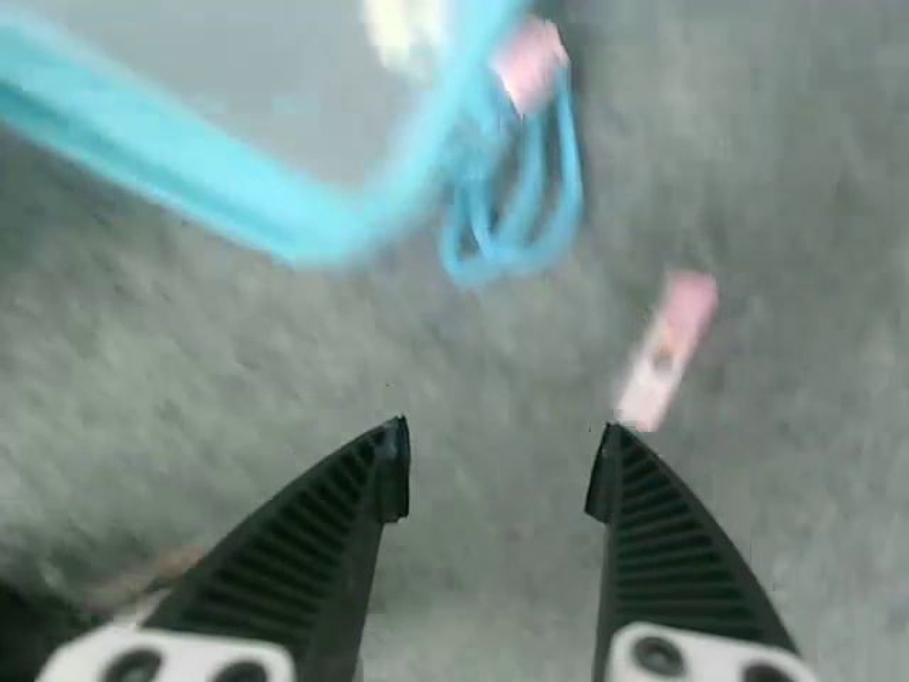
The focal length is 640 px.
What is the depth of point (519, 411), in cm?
25.4
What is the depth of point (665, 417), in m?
0.257
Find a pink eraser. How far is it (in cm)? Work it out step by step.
Position in the image: (689, 301)
Opposite edges: (643, 339), (687, 359)
Size in pixels = √((687 − 643)² + (359 − 339)²) = 48 px
Real size ≈ 1.9 cm
Distance = focal length × real size ÷ size in pixels = 640 × 1.9 ÷ 48 = 25.3 cm
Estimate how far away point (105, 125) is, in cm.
21.7
